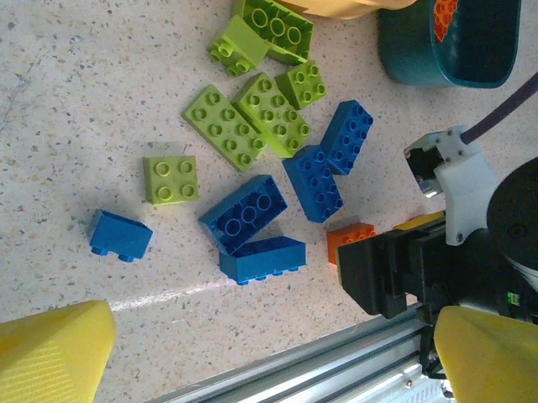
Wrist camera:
1. In a mirrored, selfie-style preview of this shot, which way from the small blue brick at (345, 138) is the long blue brick at (261, 259): left or right?
Right
2. If the arm carries something sideways from the long blue brick at (261, 259) to the small blue brick at (345, 138), which direction does it move across the picture, right or left?
Right
3. Would the left arm have the shorter reach to the lime brick at (171, 180), if arms stood at the photo's left and right edges?
Yes
4. If this image had been mistakenly mirrored left-to-right, on which side of the lime brick at (171, 180) would the blue lego at (255, 205) appear, left or right?
Left
5. Scrolling through this picture from its lower end, which of the small blue brick at (345, 138) or the blue lego at (255, 205) do you come across first?
The blue lego
